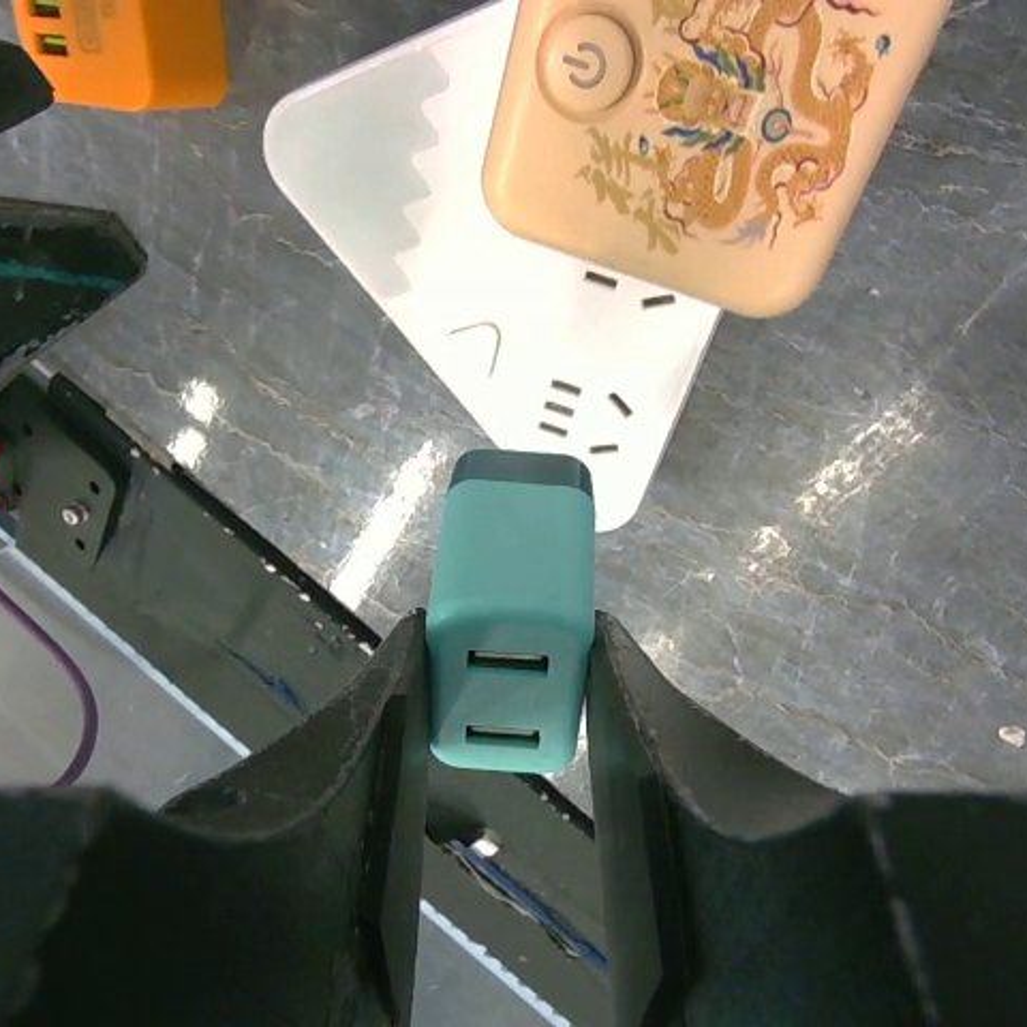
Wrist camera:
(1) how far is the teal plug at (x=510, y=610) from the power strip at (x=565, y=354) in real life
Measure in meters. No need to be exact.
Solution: 0.10
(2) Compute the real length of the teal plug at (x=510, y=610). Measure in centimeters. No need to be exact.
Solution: 5
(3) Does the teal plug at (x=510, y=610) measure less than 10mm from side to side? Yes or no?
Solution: no
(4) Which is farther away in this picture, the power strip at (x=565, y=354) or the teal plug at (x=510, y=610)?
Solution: power strip
